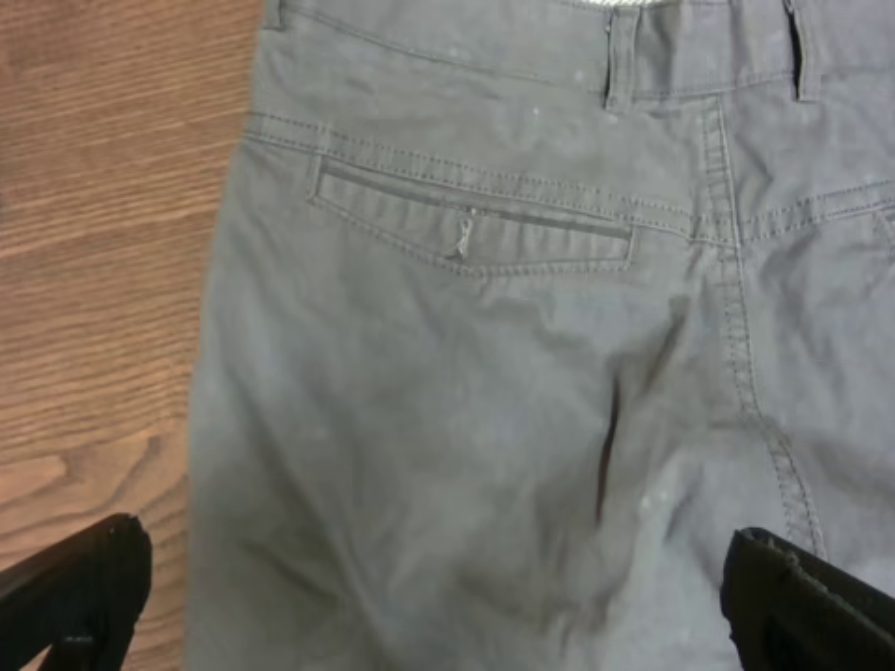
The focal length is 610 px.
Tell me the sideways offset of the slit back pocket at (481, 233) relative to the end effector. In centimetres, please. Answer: Right: 1.8 cm.
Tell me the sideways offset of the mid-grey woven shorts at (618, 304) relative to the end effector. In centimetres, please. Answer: Right: 7.5 cm.
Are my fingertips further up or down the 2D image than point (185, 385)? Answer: Down.
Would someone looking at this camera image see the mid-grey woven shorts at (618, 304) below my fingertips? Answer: No.
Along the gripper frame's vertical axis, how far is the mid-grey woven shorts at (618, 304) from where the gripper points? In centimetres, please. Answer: Down: 2.8 cm.
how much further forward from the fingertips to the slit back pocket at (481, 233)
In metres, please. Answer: About 0.181 m.
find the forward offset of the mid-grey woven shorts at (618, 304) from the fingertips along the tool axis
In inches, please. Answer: About 6.5 in.
